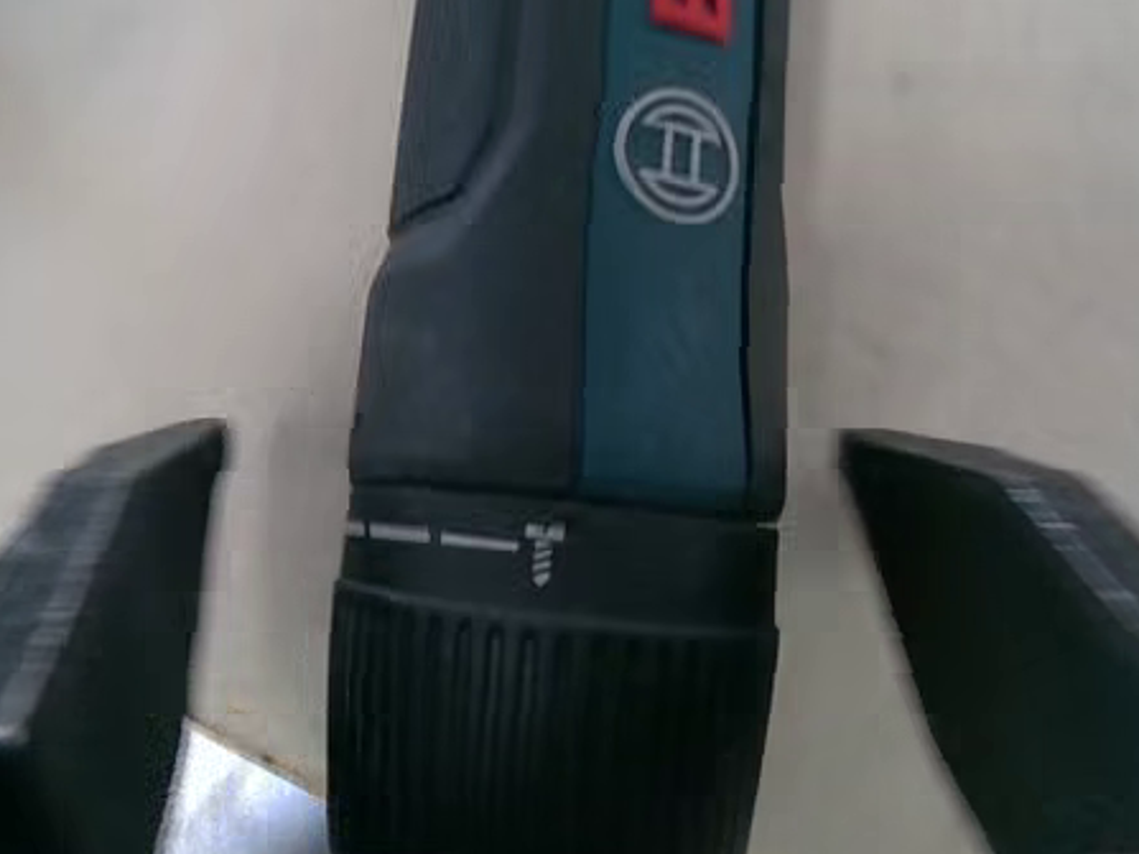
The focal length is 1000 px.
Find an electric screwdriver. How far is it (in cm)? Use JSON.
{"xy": [554, 633], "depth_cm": 8.1}
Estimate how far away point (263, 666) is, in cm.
10.8
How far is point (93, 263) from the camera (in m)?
0.124
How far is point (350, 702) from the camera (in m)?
0.088
